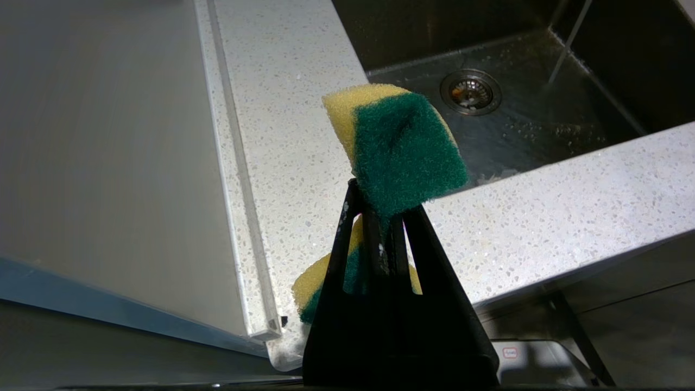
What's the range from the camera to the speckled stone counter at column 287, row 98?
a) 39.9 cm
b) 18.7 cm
a) 39.9 cm
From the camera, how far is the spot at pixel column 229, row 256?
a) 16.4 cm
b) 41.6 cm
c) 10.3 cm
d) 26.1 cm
d) 26.1 cm
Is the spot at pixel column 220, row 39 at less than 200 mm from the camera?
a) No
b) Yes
a) No
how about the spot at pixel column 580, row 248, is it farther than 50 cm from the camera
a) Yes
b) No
b) No
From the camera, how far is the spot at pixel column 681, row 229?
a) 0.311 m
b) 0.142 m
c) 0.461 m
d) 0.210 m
a) 0.311 m
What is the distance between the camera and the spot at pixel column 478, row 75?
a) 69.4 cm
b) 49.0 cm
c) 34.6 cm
a) 69.4 cm
